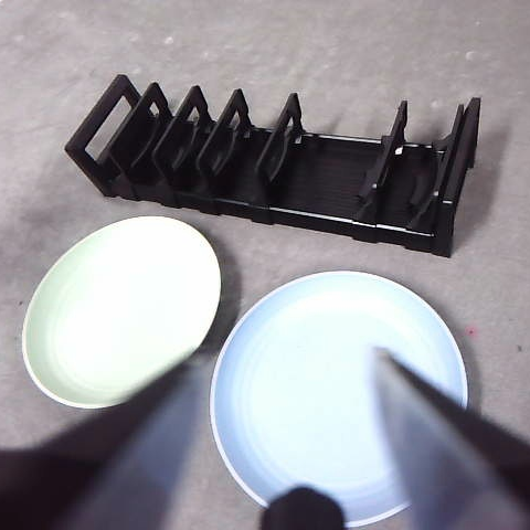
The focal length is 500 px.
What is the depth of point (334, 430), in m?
0.391
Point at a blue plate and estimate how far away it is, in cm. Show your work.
Location: (296, 416)
Edges: (273, 497), (396, 284)
Apparent size = √((396 − 273)² + (497 − 284)²) = 246 px
Actual size ≈ 19.5 cm
Distance from the camera = focal length × actual size / apparent size = 500 × 19.5 / 246 = 39.6 cm
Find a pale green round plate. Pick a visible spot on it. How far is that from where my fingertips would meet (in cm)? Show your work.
Where the fingertips would meet: at (296, 359), depth ≈ 13.4 cm
Pale green round plate: at (123, 308), depth ≈ 49.8 cm
Ahead = object depth − fingertip depth = 49.8 − 13.4 = 36.4 cm
Right of the fingertips ≈ -17.3 cm
Down from the fingertips ≈ 1.9 cm
Straight-line distance = √(ahead² + right² + down²) = √(36.4² + (-17.3)² + 1.9²) = 40.3 cm
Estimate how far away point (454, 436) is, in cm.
8.7
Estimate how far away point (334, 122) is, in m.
0.564
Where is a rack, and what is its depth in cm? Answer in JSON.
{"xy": [390, 190], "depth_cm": 48.6}
